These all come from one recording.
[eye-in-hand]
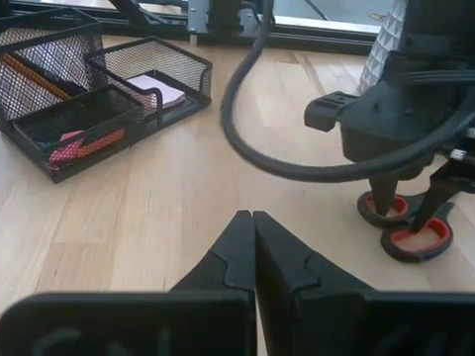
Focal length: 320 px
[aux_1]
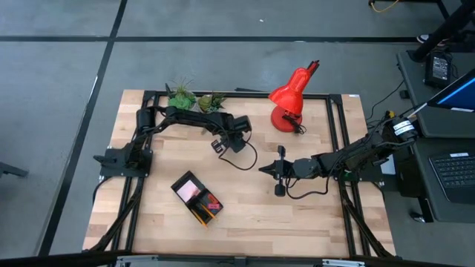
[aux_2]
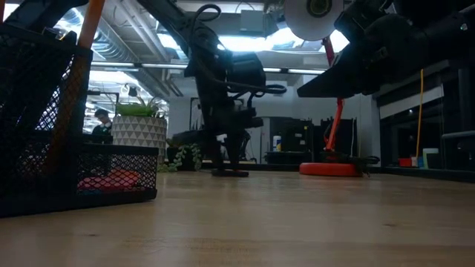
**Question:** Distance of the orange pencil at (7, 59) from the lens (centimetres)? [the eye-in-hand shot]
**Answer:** About 24.2 centimeters from the camera.

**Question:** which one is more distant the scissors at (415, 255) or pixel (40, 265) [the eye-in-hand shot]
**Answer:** It would be the scissors at (415, 255).

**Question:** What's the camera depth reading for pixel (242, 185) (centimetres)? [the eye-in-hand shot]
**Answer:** Around 30.1 centimeters.

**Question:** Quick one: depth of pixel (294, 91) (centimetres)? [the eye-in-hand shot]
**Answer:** That's 45.8 centimeters.

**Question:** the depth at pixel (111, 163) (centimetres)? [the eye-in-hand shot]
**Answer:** It's about 29.9 centimeters away.

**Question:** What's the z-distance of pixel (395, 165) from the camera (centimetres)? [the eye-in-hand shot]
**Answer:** I'd estimate 18.3 centimeters.

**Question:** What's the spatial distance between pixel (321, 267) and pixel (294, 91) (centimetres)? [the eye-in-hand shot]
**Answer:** Around 41.9 centimeters.

